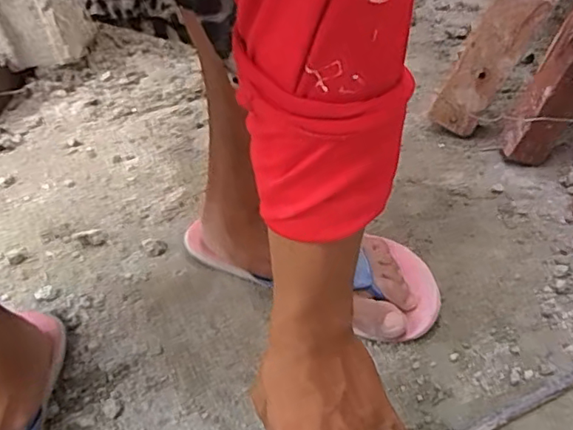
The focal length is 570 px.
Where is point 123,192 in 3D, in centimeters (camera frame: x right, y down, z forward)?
(-18.6, -2.5, 69.8)

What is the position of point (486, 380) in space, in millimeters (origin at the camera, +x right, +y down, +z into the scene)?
(165, 137, 444)

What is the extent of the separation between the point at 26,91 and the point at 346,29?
78.0 centimetres

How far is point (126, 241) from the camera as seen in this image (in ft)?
2.068

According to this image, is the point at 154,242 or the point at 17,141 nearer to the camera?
the point at 154,242

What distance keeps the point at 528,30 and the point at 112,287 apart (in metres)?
0.510

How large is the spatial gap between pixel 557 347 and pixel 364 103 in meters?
0.338

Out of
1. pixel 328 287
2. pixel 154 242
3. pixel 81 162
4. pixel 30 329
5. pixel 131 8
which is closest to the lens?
pixel 328 287

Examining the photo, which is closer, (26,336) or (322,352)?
(322,352)

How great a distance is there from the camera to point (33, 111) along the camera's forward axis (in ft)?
2.821

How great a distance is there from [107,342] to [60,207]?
0.228 meters

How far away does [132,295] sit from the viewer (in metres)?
0.569

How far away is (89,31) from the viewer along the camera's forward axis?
0.929m

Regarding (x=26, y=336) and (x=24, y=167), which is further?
(x=24, y=167)

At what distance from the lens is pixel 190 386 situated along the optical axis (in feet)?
1.583

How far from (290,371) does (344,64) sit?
0.641ft

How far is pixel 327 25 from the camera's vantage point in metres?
0.212

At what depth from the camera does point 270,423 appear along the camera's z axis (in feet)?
1.145

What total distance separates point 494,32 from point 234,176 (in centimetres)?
35.0

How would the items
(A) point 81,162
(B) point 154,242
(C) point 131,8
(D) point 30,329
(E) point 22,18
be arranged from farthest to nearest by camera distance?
(E) point 22,18 > (A) point 81,162 > (B) point 154,242 > (D) point 30,329 > (C) point 131,8

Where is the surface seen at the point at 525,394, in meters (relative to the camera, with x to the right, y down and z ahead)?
(0.192, 0.144, 0.429)

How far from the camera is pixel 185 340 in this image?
0.520 meters

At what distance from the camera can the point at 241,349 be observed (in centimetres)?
50.5
